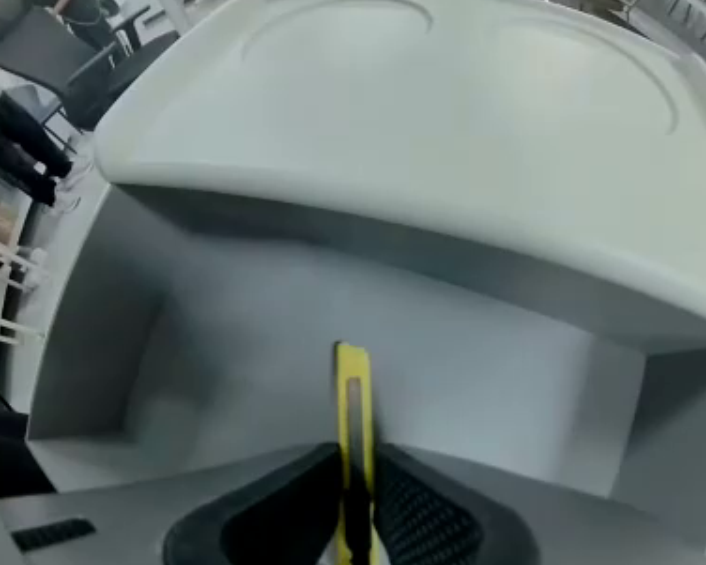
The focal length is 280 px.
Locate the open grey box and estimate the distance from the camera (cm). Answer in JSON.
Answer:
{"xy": [368, 344], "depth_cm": 11.0}

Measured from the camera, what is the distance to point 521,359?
0.316 ft

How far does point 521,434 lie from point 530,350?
0.108 feet

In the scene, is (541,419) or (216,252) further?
(216,252)

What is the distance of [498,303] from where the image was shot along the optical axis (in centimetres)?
10.4

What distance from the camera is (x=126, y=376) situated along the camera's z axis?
0.403 ft

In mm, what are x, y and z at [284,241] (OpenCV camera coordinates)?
(-32, -19, 129)

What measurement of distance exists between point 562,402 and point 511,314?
0.041 m

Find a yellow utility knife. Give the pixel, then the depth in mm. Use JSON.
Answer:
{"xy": [350, 445], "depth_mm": 99}

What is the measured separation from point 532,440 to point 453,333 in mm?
52

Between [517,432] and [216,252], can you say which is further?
[216,252]

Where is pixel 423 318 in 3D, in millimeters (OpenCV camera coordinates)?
(28, 14, 108)

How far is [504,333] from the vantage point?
0.101 meters

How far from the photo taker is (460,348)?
0.102 metres

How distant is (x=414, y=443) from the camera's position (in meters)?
0.096

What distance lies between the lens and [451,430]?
0.308 ft

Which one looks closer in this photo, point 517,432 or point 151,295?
point 517,432

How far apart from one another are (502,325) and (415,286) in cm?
3.8

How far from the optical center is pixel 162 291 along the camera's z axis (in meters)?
0.135
